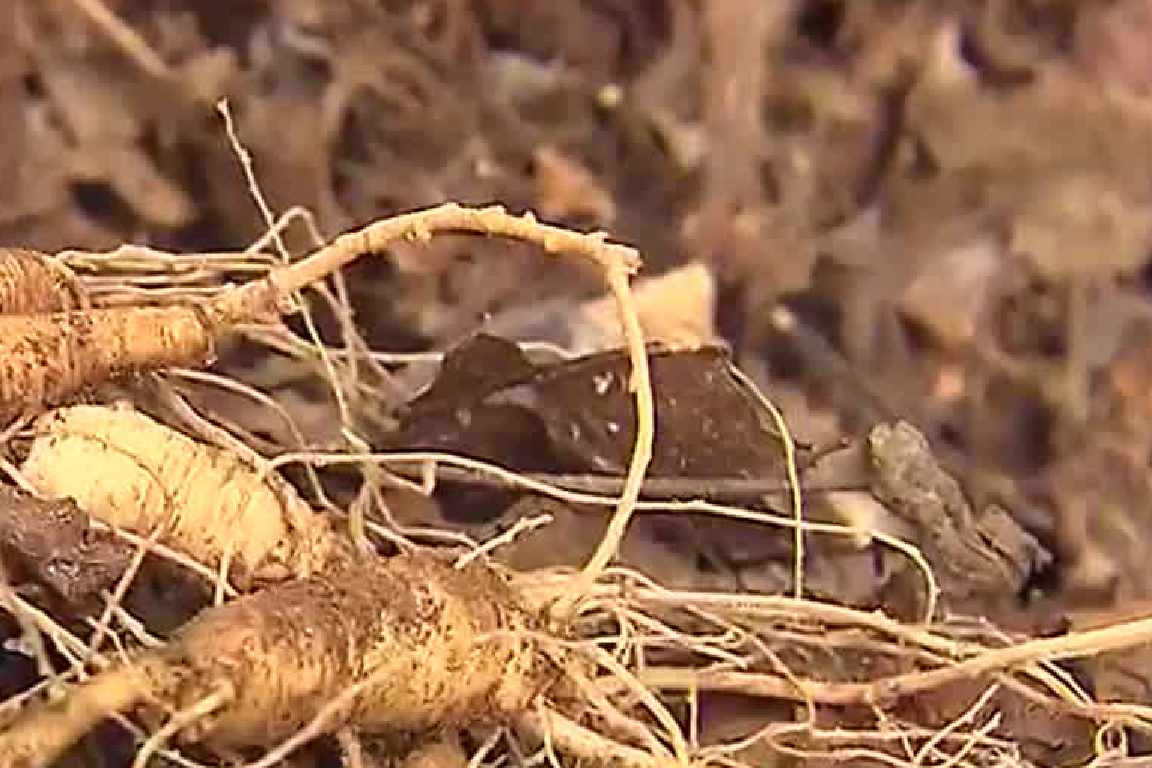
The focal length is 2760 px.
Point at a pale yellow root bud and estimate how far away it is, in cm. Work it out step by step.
Location: (175, 493)
Edges: (33, 435), (327, 556)
Span in pixels = sqrt((327 - 33)**2 + (556 - 435)**2) = 318 px
True span ~ 3.3 cm
Depth = focal length * true span / span in pixels = 2760 * 3.3 / 318 = 28.6 cm
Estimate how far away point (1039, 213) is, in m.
0.388
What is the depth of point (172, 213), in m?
0.355
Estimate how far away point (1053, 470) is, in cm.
37.3
